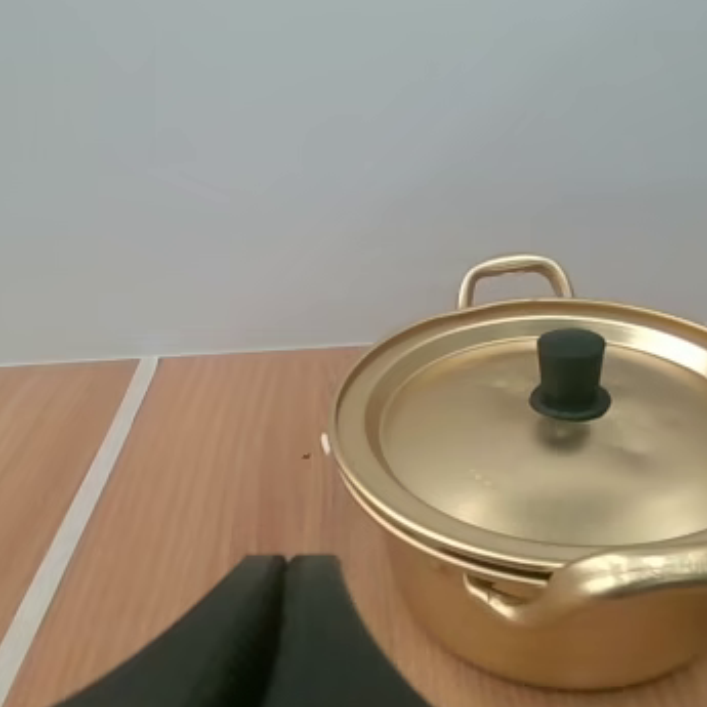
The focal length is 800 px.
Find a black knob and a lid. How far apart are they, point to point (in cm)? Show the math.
Black knob: pixel (568, 392), depth ≈ 27.1 cm
Lid: pixel (527, 433), depth ≈ 27.0 cm
Difference in the image plane ≈ 2.0 cm
Depth difference = 27.1 - 27.0 = 0.1 cm
Distance = √(difference in the image plane² + depth difference²) = √(2.0² + 0.1²) = 2.0 cm
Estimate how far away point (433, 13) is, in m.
0.401
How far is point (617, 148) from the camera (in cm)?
43.7
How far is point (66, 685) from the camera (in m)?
0.282
